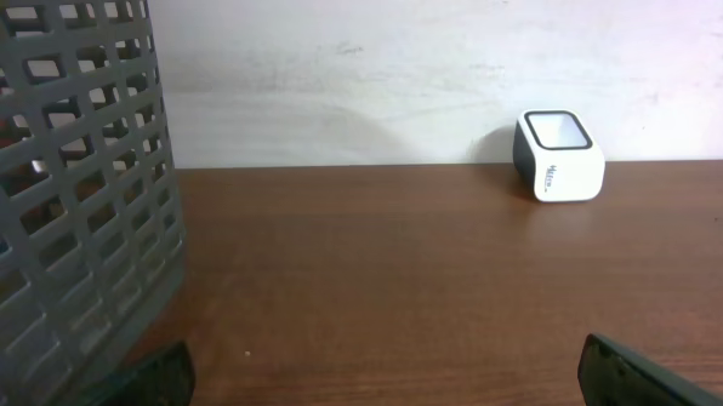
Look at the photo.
Q: How far is the grey basket @ x=92, y=234 laterally from where the fingertips are?
a) right by 19.0cm
b) left by 19.0cm
A: b)
Q: From the tips of the fingers, how far forward along the approach axis is the grey basket @ x=92, y=234?
a) 14.9cm
b) 3.8cm
c) 7.5cm
A: a)
